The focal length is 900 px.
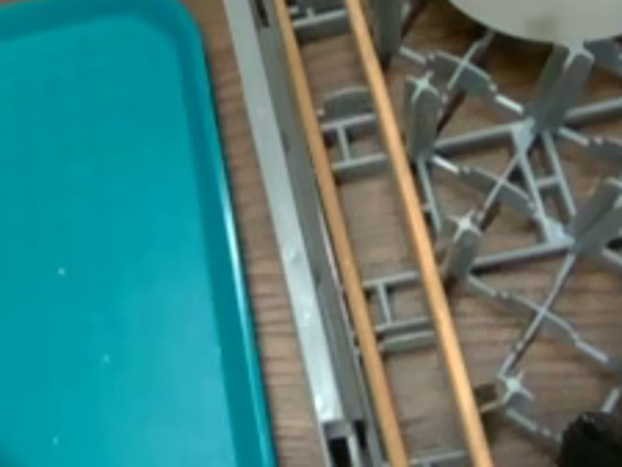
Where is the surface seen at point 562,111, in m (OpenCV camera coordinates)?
(0.098, -0.050, 0.385)

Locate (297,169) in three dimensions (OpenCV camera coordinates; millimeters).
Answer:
(-6, -24, 333)

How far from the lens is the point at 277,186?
1.029 feet

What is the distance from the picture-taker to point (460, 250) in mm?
379

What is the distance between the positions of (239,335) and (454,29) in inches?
6.62

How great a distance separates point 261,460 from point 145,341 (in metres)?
0.073

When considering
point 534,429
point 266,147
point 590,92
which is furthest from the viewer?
point 590,92

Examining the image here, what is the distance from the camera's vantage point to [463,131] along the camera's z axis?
0.410 m

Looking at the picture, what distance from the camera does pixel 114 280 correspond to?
415mm

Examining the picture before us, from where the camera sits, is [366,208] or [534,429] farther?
[366,208]

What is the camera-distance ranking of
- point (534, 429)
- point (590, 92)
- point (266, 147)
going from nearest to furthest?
1. point (266, 147)
2. point (534, 429)
3. point (590, 92)

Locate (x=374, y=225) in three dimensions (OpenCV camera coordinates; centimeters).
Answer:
(2.6, -0.4, 41.0)

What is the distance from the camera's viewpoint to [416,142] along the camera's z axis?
39.8 cm

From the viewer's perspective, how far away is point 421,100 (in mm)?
381

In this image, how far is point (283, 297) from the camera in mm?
406

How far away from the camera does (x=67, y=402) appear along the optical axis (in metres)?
0.404

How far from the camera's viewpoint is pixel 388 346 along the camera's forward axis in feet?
1.296

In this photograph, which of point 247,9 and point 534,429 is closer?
point 247,9

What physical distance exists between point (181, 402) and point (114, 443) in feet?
0.114

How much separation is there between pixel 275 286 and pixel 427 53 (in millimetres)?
125

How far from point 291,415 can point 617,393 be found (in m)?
0.126

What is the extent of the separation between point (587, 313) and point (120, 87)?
0.231 meters

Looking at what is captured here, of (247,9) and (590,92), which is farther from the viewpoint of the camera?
(590,92)
